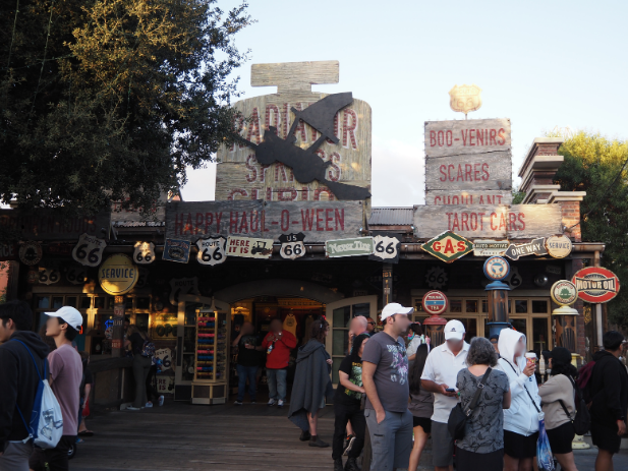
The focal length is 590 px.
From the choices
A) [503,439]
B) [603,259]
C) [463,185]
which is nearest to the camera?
[503,439]

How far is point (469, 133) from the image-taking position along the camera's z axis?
495 inches

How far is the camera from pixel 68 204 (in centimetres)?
952

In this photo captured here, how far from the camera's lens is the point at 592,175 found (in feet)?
67.5

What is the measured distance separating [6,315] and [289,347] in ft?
25.7

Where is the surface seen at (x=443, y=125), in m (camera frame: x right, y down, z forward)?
(2.78, -2.36, 12.66)

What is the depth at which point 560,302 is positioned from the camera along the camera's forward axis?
10.7 metres

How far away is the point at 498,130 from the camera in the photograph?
41.1 ft

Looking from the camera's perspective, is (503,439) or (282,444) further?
(282,444)

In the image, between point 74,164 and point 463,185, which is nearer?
point 74,164

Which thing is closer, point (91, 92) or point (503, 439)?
point (503, 439)

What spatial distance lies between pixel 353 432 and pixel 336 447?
321 mm

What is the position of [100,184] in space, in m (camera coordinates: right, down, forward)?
(-3.45, -0.82, 9.51)

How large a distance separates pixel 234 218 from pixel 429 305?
4.24 metres

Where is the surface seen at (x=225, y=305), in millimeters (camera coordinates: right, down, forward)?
(-2038, 1616, 13547)

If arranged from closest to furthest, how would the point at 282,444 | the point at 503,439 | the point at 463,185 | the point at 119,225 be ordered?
the point at 503,439
the point at 282,444
the point at 463,185
the point at 119,225

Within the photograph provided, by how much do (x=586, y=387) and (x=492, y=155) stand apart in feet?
24.0

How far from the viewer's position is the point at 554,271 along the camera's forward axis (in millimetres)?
12914

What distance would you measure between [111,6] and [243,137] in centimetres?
483

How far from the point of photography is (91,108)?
8891 millimetres

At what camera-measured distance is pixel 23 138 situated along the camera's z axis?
27.2 feet

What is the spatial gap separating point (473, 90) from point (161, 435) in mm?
9585

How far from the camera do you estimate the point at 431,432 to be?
18.6 ft
